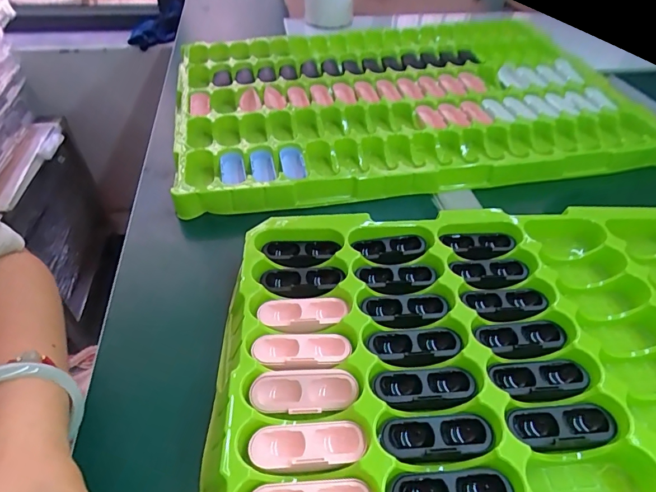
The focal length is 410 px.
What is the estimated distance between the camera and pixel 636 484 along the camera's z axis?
22.7 centimetres

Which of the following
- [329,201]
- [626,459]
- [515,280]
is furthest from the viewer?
[329,201]

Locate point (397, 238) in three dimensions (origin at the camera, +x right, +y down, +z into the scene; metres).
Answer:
(0.060, -0.007, 0.356)

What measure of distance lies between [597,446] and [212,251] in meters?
0.34

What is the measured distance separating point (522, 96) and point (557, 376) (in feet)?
1.42

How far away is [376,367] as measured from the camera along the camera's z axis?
0.866ft

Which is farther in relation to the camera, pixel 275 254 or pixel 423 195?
pixel 423 195

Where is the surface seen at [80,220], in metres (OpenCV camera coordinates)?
(-0.697, -0.072, 1.194)

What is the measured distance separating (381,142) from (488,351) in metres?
0.27

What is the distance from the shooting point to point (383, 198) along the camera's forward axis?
1.382ft

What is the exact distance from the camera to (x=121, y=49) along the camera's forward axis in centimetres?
102.8

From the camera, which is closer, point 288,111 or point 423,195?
point 423,195

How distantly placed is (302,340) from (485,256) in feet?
0.56

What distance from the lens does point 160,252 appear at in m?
0.42

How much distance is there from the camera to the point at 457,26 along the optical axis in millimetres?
616

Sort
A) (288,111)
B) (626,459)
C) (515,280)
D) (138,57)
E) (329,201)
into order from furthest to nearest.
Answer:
(138,57) > (288,111) > (329,201) > (515,280) > (626,459)

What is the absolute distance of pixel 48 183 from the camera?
1111mm

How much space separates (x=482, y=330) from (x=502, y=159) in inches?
9.31

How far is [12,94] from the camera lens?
93.0 centimetres

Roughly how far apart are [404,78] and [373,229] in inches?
13.05

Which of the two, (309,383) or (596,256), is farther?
(596,256)

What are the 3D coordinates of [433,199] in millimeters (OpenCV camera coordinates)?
(110, -49, 431)

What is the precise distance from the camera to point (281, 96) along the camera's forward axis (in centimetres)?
54.8
